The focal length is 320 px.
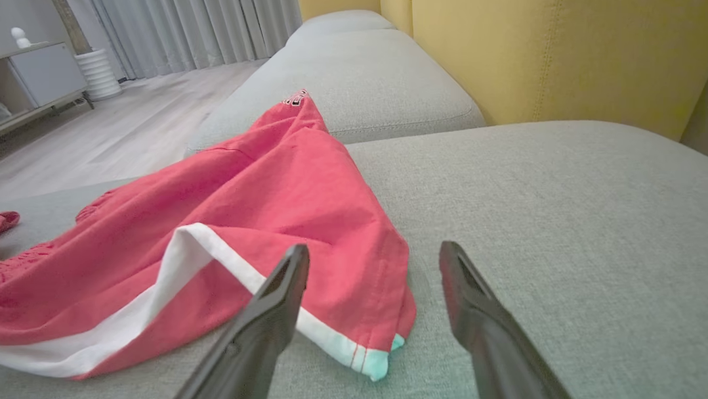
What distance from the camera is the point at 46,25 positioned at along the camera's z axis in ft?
8.489

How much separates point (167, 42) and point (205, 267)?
152.19 inches

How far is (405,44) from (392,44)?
0.041m

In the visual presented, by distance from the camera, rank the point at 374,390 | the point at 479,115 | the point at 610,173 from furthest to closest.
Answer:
the point at 479,115, the point at 610,173, the point at 374,390

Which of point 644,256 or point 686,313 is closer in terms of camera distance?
point 686,313

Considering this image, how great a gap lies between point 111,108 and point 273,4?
1.690 metres

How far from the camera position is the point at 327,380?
0.493ft

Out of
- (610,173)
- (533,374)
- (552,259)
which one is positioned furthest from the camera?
(610,173)

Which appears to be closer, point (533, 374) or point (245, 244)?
point (533, 374)

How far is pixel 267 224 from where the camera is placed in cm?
21.9

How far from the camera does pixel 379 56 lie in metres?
0.879

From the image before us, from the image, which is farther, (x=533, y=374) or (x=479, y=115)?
(x=479, y=115)

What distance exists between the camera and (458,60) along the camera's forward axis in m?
0.806

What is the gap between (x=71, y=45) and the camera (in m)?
2.678

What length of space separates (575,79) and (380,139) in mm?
309

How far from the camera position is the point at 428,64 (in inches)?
31.54

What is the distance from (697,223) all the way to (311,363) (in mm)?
277

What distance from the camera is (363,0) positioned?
2.430 meters

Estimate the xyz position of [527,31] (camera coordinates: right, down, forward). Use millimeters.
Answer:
(266, -257, 501)

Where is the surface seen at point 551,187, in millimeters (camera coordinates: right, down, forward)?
(163, -10, 260)

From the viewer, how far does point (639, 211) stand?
0.224 metres

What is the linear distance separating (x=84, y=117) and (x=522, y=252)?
3.063 metres

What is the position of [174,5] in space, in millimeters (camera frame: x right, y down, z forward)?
(-1646, -1779, 3155)
